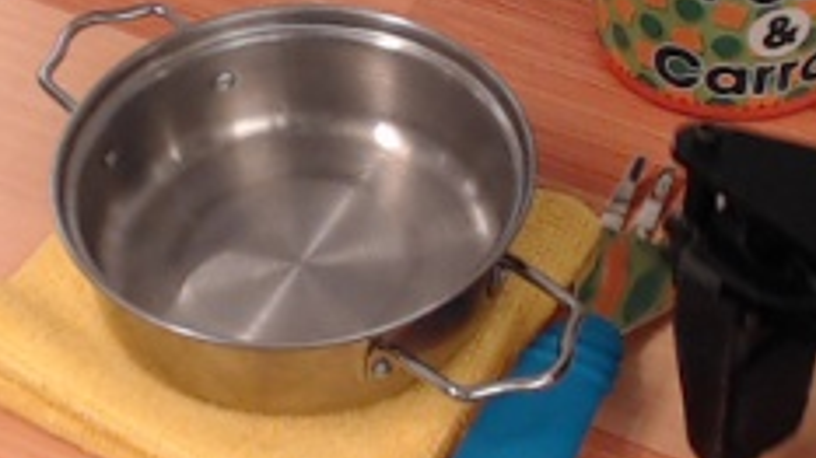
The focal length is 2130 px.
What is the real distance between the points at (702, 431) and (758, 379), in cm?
1.5
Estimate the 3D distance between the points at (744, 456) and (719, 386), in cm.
2.5
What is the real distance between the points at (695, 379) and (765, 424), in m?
0.02
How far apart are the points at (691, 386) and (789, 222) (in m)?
0.05
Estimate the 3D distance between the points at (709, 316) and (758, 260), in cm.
1.3
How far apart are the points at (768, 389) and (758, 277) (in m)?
0.03
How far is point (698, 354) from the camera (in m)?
0.39
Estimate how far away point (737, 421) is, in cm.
40.0
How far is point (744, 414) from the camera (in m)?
0.40
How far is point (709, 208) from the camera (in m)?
0.39
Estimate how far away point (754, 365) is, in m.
0.39
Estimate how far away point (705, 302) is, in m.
0.38
